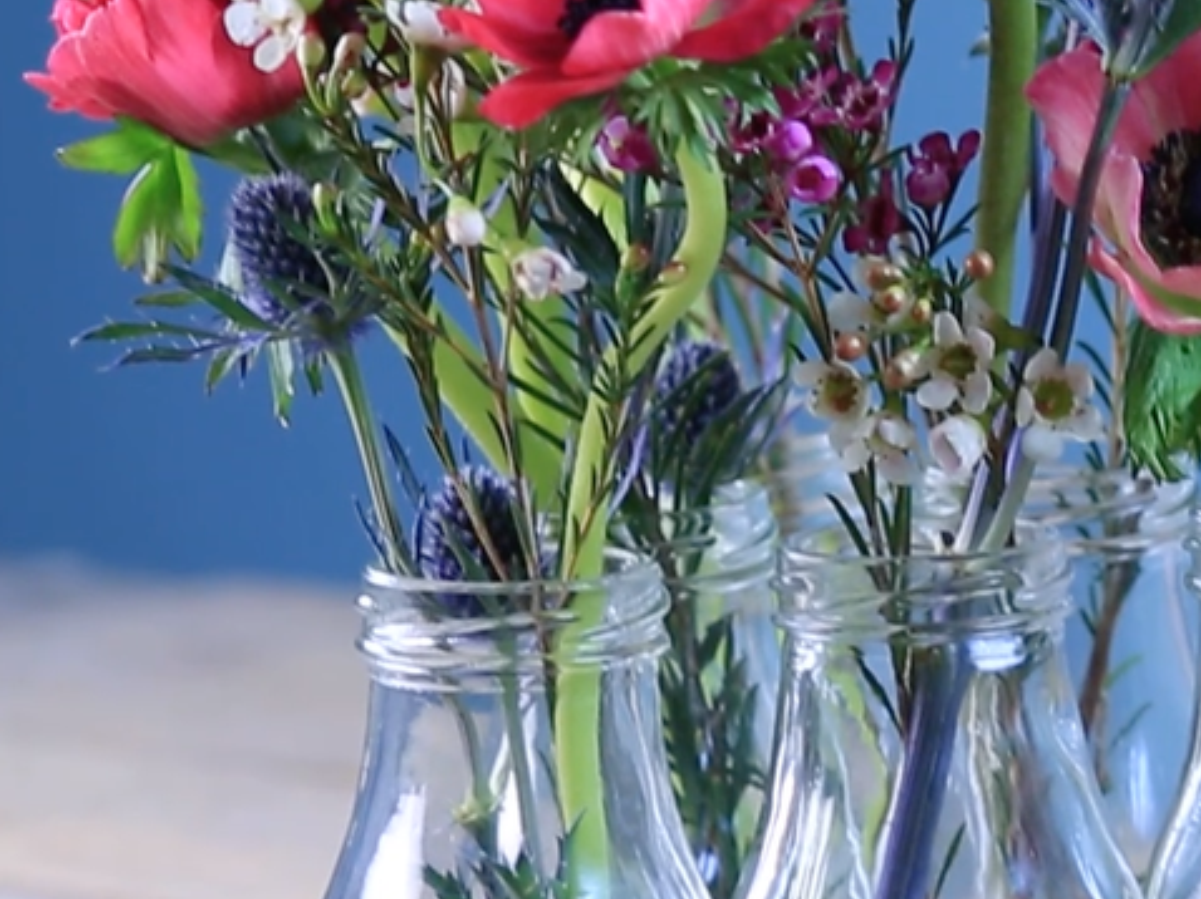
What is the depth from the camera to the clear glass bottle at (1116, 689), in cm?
104.0
